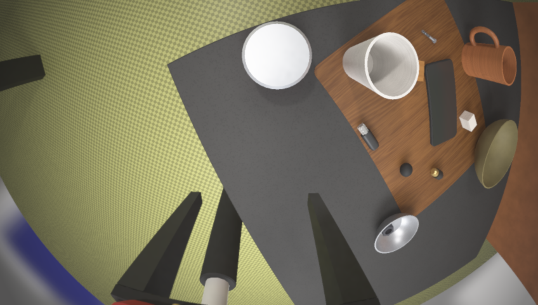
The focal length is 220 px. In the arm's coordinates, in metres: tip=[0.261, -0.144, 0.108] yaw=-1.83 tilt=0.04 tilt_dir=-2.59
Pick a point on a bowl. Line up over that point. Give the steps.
Bowl: at (400, 233)
Spot straight below the gripper: (259, 118)
Gap right in the image ~ 0.310 m
Gap up in the image ~ -0.250 m
Image right, in the arm's axes = (cos(yaw), sin(yaw)) = (cos(-1.83), sin(-1.83)) = (-0.256, -0.967)
Image up, in the arm's axes = (-sin(yaw), cos(yaw)) = (0.967, -0.256)
Move = gap right * image right + gap up * image up = 0.310 * (-0.256, -0.967) + (-0.250) * (0.967, -0.256) = (-0.321, -0.236) m
Goal = tip + move = (0.261, -0.144) + (-0.321, -0.236) = (-0.060, -0.380) m
Length of the move = sqrt((-0.321)**2 + (-0.236)**2) = 0.398 m
Lined up already (within 0.02 m)? 0.398 >= 0.02, so no
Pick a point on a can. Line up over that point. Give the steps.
Can: at (276, 55)
Spot straight below the gripper: (259, 118)
Gap right in the image ~ 0.023 m
Gap up in the image ~ 0.089 m
Image right, in the arm's axes = (cos(yaw), sin(yaw)) = (cos(-1.83), sin(-1.83)) = (-0.256, -0.967)
Image up, in the arm's axes = (-sin(yaw), cos(yaw)) = (0.967, -0.256)
Move = gap right * image right + gap up * image up = 0.023 * (-0.256, -0.967) + 0.089 * (0.967, -0.256) = (0.080, -0.045) m
Goal = tip + move = (0.261, -0.144) + (0.080, -0.045) = (0.341, -0.189) m
Length of the move = sqrt(0.080**2 + (-0.045)**2) = 0.092 m
Lined up already (within 0.02 m)? 0.092 >= 0.02, so no
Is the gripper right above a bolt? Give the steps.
Bolt: at (429, 36)
Spot straight below the gripper: (259, 118)
Gap right in the image ~ 0.272 m
Gap up in the image ~ 0.152 m
Image right, in the arm's axes = (cos(yaw), sin(yaw)) = (cos(-1.83), sin(-1.83)) = (-0.256, -0.967)
Image up, in the arm's axes = (-sin(yaw), cos(yaw)) = (0.967, -0.256)
Move = gap right * image right + gap up * image up = 0.272 * (-0.256, -0.967) + 0.152 * (0.967, -0.256) = (0.077, -0.302) m
Goal = tip + move = (0.261, -0.144) + (0.077, -0.302) = (0.338, -0.446) m
Length of the move = sqrt(0.077**2 + (-0.302)**2) = 0.312 m
Lined up (within 0.02 m)? 0.312 >= 0.02, so no
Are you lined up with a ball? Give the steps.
Ball: at (406, 169)
Spot straight below the gripper: (259, 118)
Gap right in the image ~ 0.253 m
Gap up in the image ~ -0.078 m
Image right, in the arm's axes = (cos(yaw), sin(yaw)) = (cos(-1.83), sin(-1.83)) = (-0.256, -0.967)
Image up, in the arm's axes = (-sin(yaw), cos(yaw)) = (0.967, -0.256)
Move = gap right * image right + gap up * image up = 0.253 * (-0.256, -0.967) + (-0.078) * (0.967, -0.256) = (-0.140, -0.225) m
Goal = tip + move = (0.261, -0.144) + (-0.140, -0.225) = (0.121, -0.369) m
Length of the move = sqrt((-0.140)**2 + (-0.225)**2) = 0.265 m
Lined up (within 0.02 m)? 0.265 >= 0.02, so no
